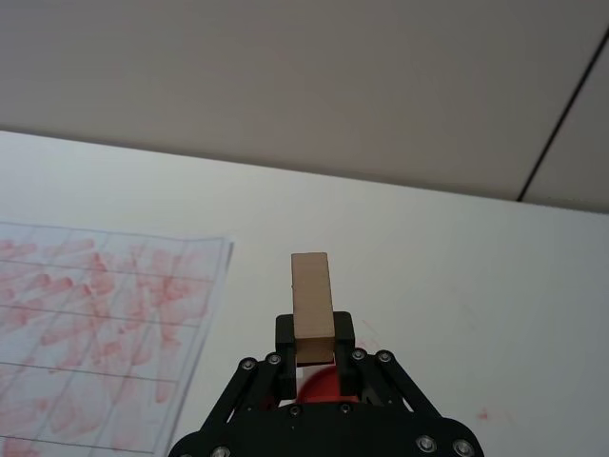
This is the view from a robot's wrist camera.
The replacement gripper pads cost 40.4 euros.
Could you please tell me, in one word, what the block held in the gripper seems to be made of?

Wood

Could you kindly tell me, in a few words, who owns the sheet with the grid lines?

Sorry, the photo can't show that.

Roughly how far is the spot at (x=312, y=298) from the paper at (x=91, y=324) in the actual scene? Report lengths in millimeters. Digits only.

177

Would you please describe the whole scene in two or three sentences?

A black gripper holds a tan, rectangular block above a white surface, with something red visible just beneath it. To the left lies a white sheet with grid lines and many reddish smudges. A plain, pale vertical surface with a dark line on the right fills the background.

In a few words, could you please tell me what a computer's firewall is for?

Blocking unwanted network traffic

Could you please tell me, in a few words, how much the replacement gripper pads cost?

40.4 euros

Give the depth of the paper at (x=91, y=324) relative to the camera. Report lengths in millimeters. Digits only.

259

